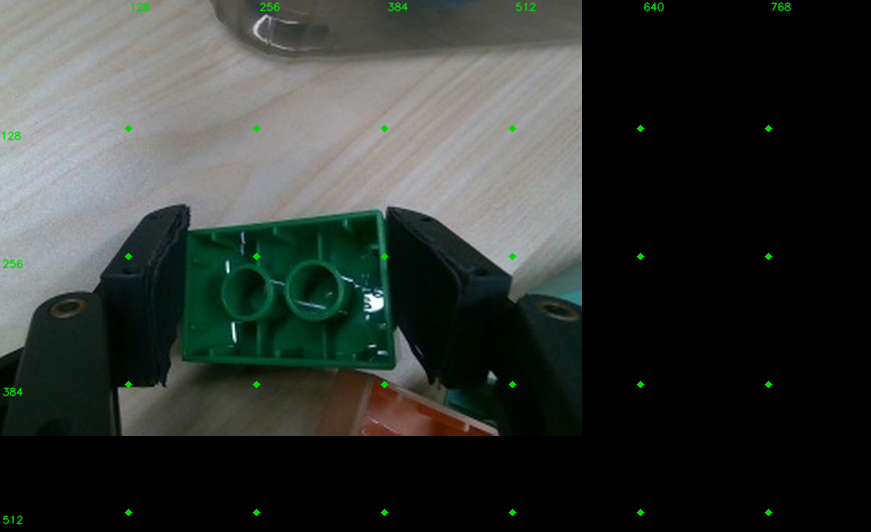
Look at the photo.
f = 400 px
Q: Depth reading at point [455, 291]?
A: 73 mm
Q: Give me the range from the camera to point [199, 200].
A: 113 mm
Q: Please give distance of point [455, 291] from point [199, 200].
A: 71 mm
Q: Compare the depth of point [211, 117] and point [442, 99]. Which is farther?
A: point [442, 99]
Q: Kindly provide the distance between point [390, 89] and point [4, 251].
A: 128 mm
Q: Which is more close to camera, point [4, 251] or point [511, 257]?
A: point [4, 251]
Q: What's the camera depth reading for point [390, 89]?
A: 138 mm
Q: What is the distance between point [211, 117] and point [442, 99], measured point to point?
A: 80 mm
